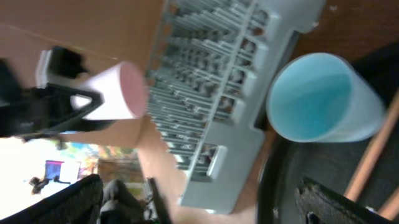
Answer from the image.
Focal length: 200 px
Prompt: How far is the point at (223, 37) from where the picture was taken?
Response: The camera is separated from the point at (223, 37) by 0.445 m.

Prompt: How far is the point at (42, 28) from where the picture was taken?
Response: The camera is separated from the point at (42, 28) by 0.728 m.

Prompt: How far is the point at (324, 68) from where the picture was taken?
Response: The camera is separated from the point at (324, 68) by 0.180 m.

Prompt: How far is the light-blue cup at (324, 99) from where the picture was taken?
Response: The camera is separated from the light-blue cup at (324, 99) by 0.227 m.

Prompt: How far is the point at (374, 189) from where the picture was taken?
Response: The camera is separated from the point at (374, 189) by 0.186 m.

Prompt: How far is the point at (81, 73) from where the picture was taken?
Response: The camera is separated from the point at (81, 73) by 0.336 m.

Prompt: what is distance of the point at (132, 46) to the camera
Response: The distance from the camera to the point at (132, 46) is 0.854 m.

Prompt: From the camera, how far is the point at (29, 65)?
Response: The camera sees the point at (29, 65) at a depth of 0.748 m.

